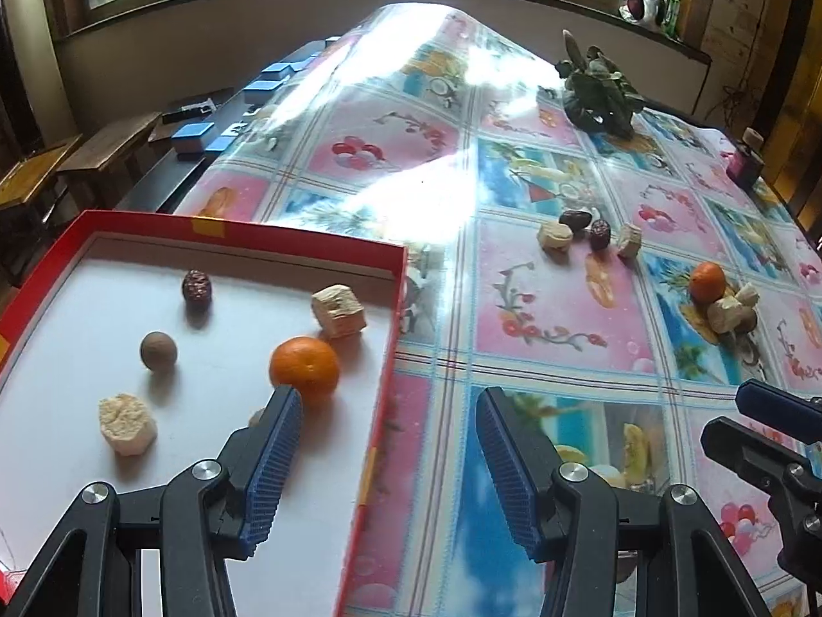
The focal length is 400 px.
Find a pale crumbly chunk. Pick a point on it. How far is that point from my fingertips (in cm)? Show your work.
Where the fingertips would meet: pixel (386, 405), depth ≈ 13.1 cm
Pale crumbly chunk: pixel (336, 309), depth ≈ 20.2 cm
Ahead = object depth - fingertip depth = 20.2 - 13.1 = 7.1 cm
Right of the fingertips ≈ -2.6 cm
Down from the fingertips ≈ -3.1 cm
Distance = √(ahead² + right² + down²) = √(7.1² + (-2.6)² + (-3.1)²) = 8.2 cm
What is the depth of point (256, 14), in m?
1.057
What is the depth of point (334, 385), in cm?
18.2
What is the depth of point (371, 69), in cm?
39.0
